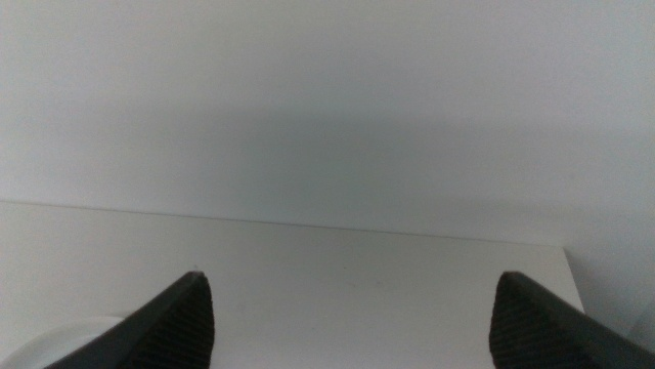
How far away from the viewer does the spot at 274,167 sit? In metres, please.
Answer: Its depth is about 0.588 m.
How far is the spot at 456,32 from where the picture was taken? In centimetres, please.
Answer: Close to 46.5 cm.
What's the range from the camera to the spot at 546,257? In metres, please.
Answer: Around 0.591 m.
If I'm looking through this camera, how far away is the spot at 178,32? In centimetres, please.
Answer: 49.7 cm, roughly.
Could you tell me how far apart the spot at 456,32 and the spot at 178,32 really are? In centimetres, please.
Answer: About 29.1 cm, straight-line.
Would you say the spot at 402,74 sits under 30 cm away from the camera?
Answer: no
